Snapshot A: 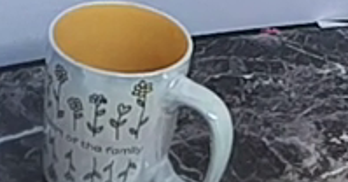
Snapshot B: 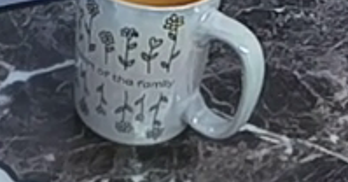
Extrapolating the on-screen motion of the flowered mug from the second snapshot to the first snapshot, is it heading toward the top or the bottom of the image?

The bottom

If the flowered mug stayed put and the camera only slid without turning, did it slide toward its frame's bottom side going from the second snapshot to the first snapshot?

No

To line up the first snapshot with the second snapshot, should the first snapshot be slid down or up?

Up

